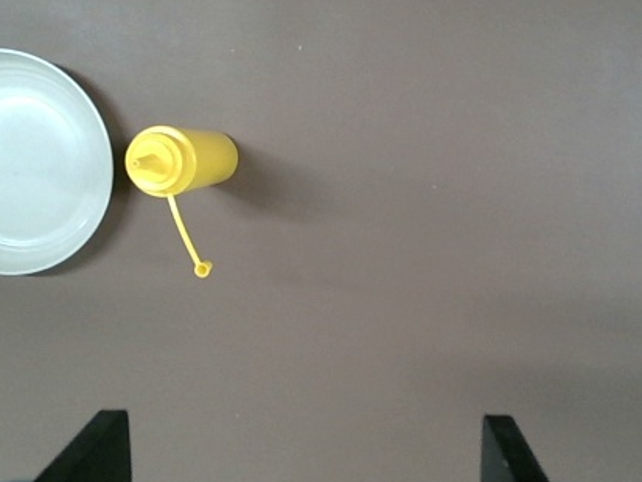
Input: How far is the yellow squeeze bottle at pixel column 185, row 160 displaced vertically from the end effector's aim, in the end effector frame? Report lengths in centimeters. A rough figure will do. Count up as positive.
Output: 6
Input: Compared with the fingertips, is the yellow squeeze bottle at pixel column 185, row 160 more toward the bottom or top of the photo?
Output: top
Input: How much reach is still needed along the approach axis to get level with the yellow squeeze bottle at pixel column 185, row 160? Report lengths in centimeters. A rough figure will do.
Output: 27
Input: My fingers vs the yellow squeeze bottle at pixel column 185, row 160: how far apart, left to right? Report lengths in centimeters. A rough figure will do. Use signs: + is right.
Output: -10
